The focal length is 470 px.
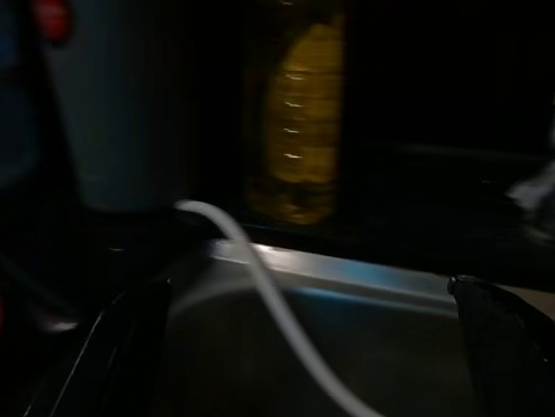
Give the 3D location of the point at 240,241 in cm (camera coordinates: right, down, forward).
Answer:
(-3.1, 2.6, 38.2)

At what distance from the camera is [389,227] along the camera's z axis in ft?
1.31

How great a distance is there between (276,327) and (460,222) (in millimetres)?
177

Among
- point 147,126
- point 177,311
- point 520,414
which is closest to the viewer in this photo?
point 520,414

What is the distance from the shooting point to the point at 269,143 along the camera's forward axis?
0.41 m

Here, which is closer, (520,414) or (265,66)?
(520,414)

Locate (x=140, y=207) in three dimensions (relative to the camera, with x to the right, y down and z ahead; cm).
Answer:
(-11.8, -0.1, 40.6)

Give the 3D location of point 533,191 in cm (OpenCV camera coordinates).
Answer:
(16.8, -1.1, 31.2)

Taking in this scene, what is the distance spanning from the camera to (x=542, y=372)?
0.07 metres

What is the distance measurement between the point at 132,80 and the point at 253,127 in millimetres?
106

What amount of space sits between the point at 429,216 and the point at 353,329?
0.12 meters

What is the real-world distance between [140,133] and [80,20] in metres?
0.09

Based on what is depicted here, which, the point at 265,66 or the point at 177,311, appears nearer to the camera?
the point at 177,311

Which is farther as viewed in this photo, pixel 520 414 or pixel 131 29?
pixel 131 29

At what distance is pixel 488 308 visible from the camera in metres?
0.09

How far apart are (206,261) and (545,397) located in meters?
0.33

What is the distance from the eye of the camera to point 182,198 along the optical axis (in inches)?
16.61

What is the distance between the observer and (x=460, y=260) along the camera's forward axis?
0.36 metres

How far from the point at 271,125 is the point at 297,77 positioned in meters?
0.05

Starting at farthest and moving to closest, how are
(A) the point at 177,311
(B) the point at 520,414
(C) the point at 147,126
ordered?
(C) the point at 147,126
(A) the point at 177,311
(B) the point at 520,414

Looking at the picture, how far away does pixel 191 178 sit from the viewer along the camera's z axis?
0.43 m

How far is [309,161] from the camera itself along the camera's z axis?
0.40 metres

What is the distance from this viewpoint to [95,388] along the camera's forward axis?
0.07 metres
